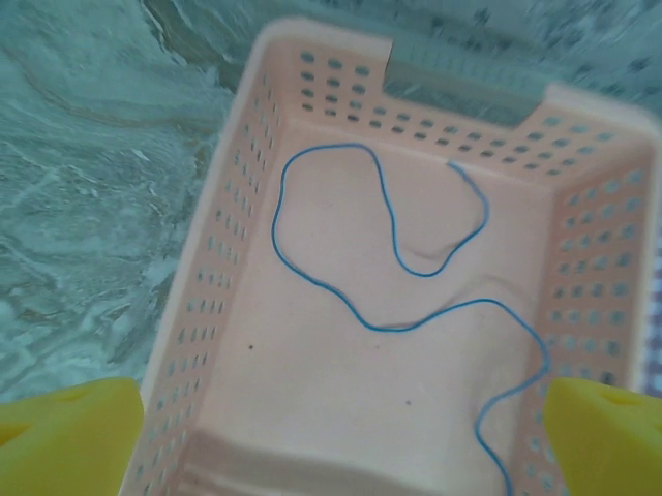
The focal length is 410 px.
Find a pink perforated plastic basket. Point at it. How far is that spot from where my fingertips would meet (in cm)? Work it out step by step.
Where the fingertips would meet: at (341, 401), depth ≈ 9.3 cm
Pink perforated plastic basket: at (222, 310), depth ≈ 23.8 cm
Ahead = object depth − fingertip depth = 23.8 − 9.3 = 14.5 cm
Right of the fingertips ≈ -6.8 cm
Down from the fingertips ≈ 0.1 cm
Straight-line distance = √(ahead² + right² + down²) = √(14.5² + (-6.8)² + 0.1²) = 16.0 cm
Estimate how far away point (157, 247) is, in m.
0.26
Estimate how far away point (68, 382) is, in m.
0.25
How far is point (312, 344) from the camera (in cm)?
25.2
